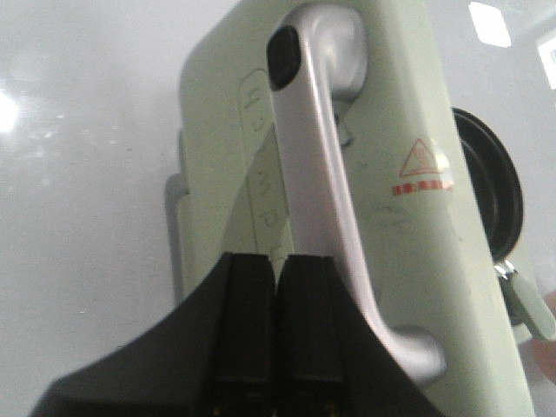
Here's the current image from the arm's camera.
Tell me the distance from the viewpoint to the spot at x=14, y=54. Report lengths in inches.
Roughly 13.1in from the viewpoint.
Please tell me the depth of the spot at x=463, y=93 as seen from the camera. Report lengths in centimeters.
Roughly 59.8cm.
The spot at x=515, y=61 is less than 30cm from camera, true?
no
